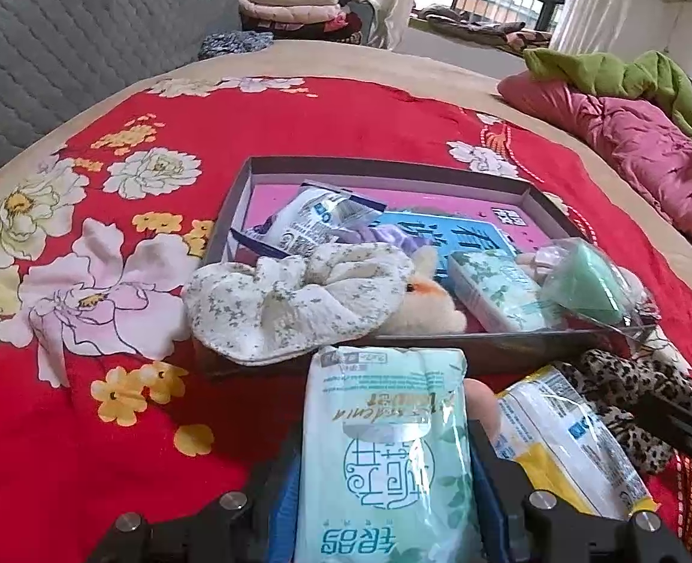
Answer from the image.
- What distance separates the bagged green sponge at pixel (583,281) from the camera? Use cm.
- About 18.6 centimeters
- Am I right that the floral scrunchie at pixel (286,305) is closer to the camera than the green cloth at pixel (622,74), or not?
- Yes
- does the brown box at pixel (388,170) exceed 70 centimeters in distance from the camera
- No
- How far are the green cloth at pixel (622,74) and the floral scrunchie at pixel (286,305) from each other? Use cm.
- About 123.4 centimeters
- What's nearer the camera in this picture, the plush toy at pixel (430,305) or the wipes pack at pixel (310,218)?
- The plush toy
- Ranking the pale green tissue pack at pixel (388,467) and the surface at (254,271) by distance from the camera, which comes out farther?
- The surface at (254,271)
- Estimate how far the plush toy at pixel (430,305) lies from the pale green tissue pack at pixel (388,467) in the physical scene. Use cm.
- About 10.4 centimeters
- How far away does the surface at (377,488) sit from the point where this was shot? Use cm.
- About 8.4 centimeters
